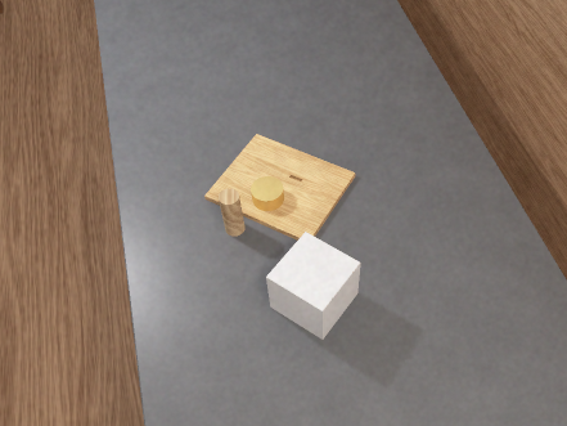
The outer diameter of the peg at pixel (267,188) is 50 millimetres.
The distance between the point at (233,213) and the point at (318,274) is 175 millimetres.
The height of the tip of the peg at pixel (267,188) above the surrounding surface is 25 millimetres.
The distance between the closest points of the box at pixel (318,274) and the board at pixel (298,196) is 33 millimetres.
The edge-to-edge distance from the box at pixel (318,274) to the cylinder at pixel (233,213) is 113 millimetres.
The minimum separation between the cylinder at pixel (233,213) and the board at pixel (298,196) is 11 millimetres.
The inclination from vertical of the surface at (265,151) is 90°.
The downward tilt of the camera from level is 52°.
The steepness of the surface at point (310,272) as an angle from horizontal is 0°.
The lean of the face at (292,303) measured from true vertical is 0°.
